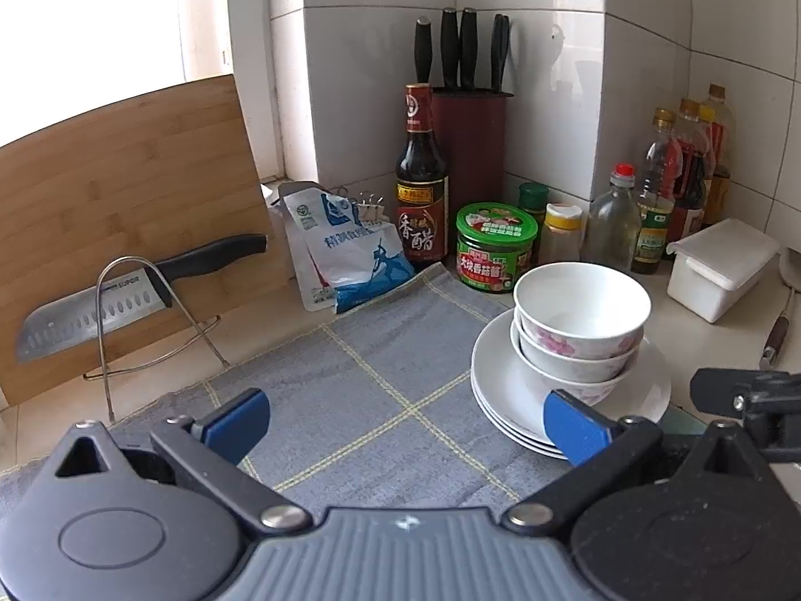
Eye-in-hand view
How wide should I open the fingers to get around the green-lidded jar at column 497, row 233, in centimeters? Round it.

~9cm

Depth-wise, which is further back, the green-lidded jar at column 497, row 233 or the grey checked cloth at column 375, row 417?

The green-lidded jar

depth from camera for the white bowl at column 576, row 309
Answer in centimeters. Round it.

~34cm

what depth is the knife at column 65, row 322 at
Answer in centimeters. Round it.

~31cm

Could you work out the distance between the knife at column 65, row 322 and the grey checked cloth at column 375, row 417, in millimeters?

~319mm

